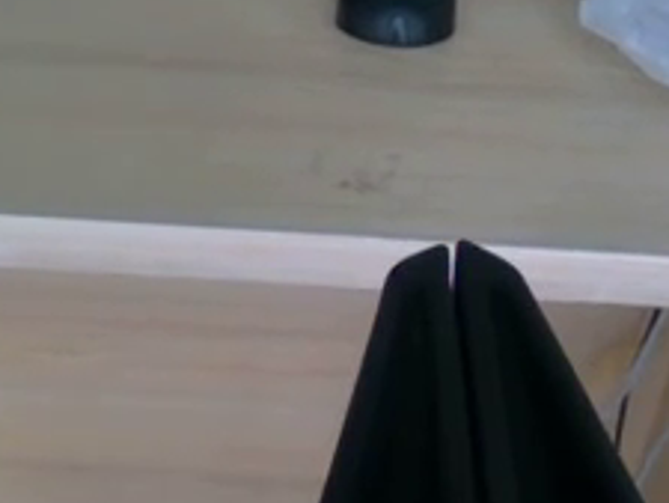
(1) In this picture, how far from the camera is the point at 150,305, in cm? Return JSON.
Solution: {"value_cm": 89.0}
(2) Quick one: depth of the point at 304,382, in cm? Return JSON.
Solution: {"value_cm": 94.1}
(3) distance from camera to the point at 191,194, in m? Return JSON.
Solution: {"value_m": 0.311}
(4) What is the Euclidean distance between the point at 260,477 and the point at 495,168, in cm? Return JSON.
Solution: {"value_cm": 75.3}
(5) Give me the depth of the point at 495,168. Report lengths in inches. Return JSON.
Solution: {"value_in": 13.1}
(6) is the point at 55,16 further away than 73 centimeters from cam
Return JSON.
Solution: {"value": false}
